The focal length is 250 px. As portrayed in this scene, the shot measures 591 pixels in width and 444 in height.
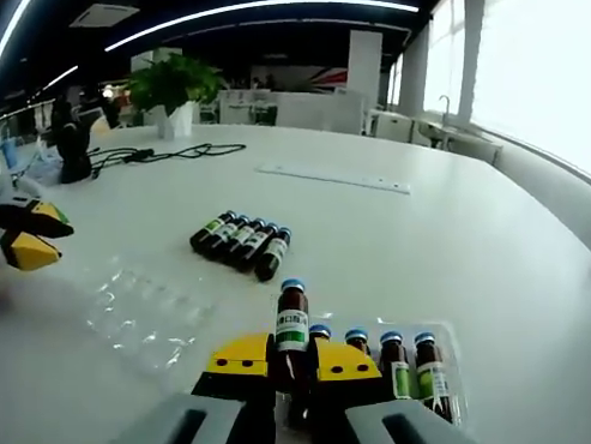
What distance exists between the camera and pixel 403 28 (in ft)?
11.876

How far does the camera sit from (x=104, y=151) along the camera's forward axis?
67.5cm

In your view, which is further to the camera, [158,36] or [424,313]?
[158,36]

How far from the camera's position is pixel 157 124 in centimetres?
80.0

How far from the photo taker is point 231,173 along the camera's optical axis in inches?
18.34

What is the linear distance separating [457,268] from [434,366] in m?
0.156

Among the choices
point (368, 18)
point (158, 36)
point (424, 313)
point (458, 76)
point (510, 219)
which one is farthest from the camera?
point (158, 36)

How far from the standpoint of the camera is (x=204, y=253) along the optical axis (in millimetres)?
246

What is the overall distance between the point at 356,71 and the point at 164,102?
4851mm

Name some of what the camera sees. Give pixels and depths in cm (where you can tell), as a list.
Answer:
- table [482, 244]: 27.8 cm
- clear box [448, 354]

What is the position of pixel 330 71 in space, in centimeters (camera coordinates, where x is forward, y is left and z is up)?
(496.1, -76.9, 338.0)

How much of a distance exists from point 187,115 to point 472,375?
1.017 m

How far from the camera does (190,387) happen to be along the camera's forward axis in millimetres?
126

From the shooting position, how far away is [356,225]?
31.3 cm

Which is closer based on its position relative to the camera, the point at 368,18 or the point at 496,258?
the point at 496,258

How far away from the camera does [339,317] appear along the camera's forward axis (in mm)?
185

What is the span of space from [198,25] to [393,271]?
5.958 m

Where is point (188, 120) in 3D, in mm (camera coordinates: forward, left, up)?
(846, 405, 380)
